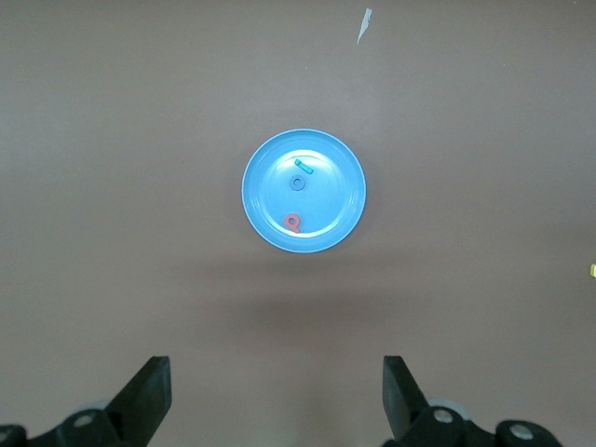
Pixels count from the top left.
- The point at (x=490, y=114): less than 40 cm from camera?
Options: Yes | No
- No
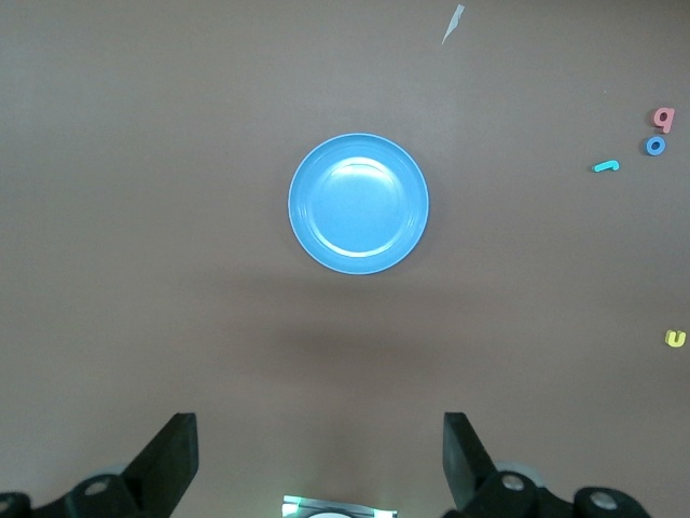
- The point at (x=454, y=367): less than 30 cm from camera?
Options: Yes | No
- No
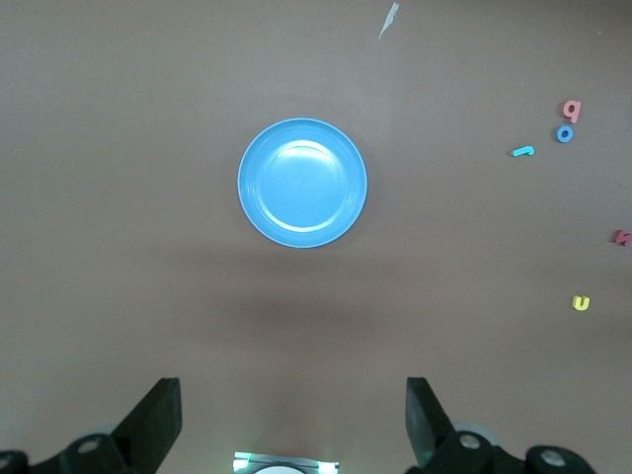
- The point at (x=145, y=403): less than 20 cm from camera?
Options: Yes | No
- Yes
